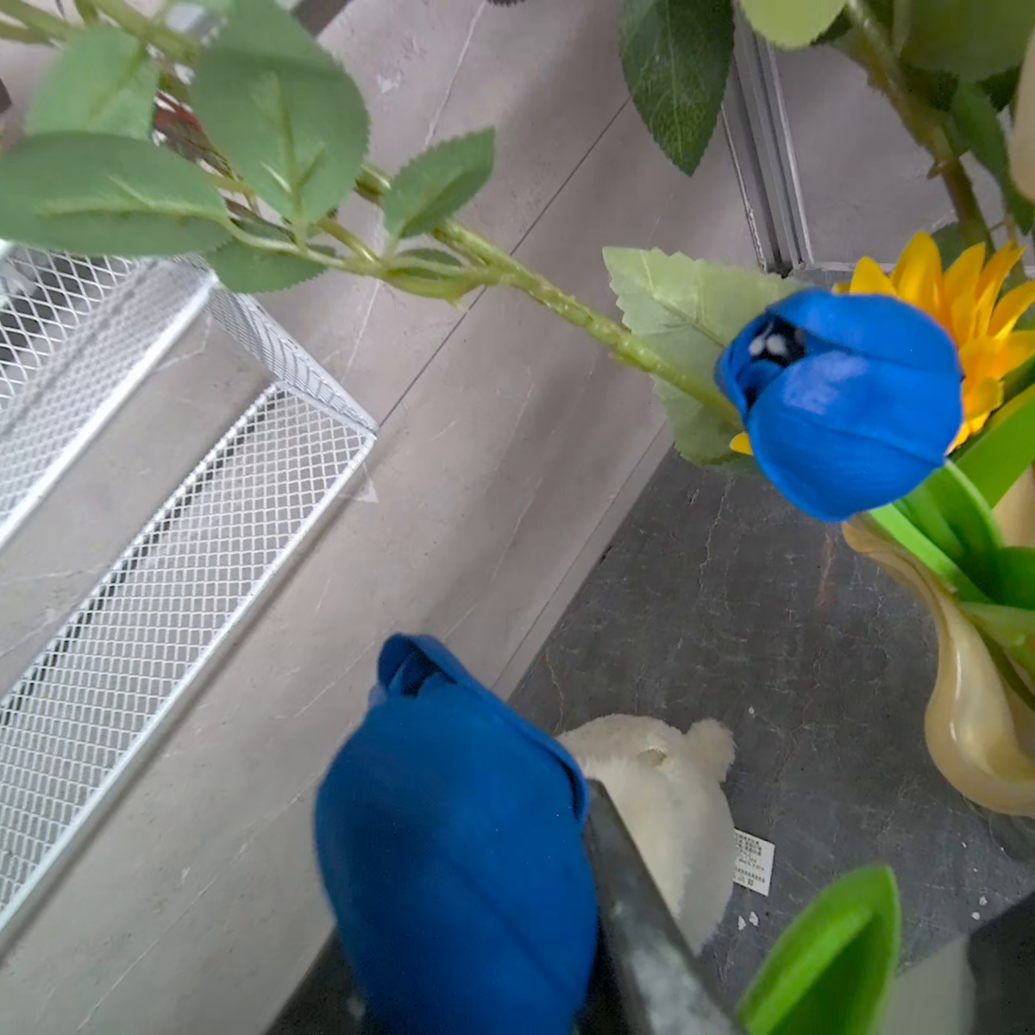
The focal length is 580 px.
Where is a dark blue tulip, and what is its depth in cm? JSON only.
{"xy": [840, 375], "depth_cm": 9.1}
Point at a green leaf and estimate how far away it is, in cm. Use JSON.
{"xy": [75, 191], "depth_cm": 11.8}
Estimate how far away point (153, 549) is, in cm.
28.8
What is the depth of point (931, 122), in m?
0.147
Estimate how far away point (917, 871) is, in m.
0.298
